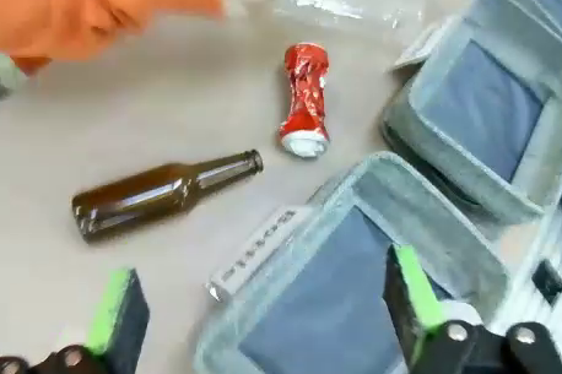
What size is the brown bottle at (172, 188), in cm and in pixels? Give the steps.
Actual size: about 19.4 cm
Edge pixels: (76, 220), (261, 160)
Apparent size = sqrt((261 - 76)^2 + (220 - 160)^2) = 194 px
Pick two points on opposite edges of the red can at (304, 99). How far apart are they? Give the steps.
Actual size: about 13.3 cm
Edge pixels: (304, 43), (304, 157)
Apparent size = 157 - 43 = 114 px
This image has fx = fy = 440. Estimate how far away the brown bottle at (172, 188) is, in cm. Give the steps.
Depth = focal length * actual size / apparent size = 440 * 19.4 / 194 = 44.0 cm
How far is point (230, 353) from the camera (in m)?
0.406
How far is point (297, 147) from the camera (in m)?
0.479
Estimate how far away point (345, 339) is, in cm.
43.9
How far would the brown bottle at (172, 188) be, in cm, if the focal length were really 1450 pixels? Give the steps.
Depth = focal length * actual size / apparent size = 1450 * 19.4 / 194 = 145.0 cm
